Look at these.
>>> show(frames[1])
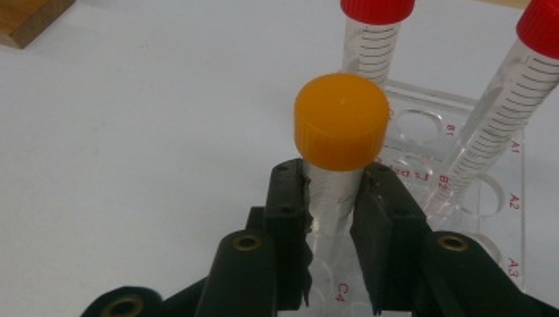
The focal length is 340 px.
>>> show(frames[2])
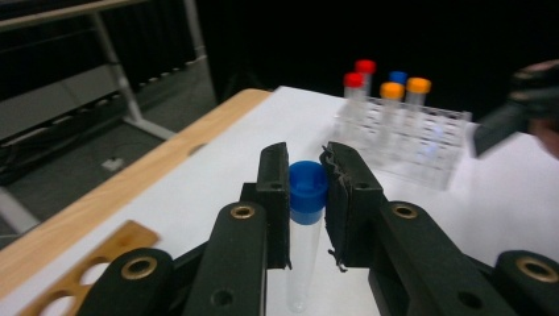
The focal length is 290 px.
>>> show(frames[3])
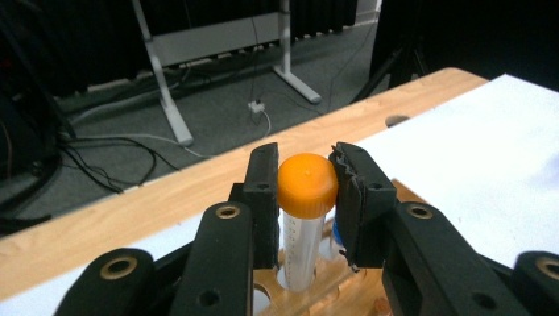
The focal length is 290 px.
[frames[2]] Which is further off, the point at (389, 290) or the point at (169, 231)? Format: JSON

{"result": "point at (169, 231)"}

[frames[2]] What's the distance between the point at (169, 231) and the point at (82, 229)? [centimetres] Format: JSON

{"result_cm": 13}

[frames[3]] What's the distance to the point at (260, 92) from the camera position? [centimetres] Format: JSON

{"result_cm": 171}

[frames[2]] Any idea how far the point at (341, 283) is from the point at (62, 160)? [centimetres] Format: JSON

{"result_cm": 174}

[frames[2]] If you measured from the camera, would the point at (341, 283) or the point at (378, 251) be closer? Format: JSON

{"result": "point at (378, 251)"}

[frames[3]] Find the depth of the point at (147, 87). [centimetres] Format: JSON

{"result_cm": 179}

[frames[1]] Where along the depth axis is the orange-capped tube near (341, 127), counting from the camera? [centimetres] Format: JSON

{"result_cm": 6}

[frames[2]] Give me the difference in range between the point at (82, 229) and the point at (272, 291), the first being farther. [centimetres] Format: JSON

{"result_cm": 10}

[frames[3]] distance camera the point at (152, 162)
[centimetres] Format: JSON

{"result_cm": 129}

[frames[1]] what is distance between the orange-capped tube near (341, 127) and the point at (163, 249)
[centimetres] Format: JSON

{"result_cm": 15}

